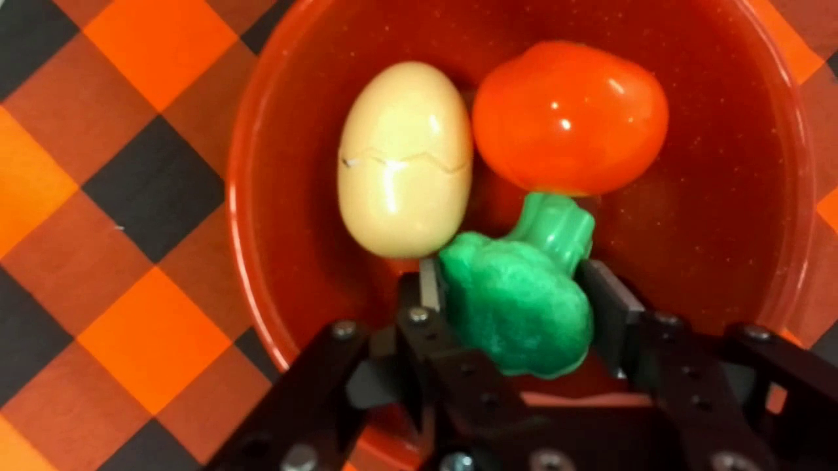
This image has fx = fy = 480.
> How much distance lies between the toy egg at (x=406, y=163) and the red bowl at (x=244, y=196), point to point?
Roughly 0.050 m
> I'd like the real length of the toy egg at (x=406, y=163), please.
Roughly 0.063 m
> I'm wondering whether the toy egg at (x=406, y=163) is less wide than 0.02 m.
No
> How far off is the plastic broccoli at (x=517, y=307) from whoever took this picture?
Roughly 0.144 m
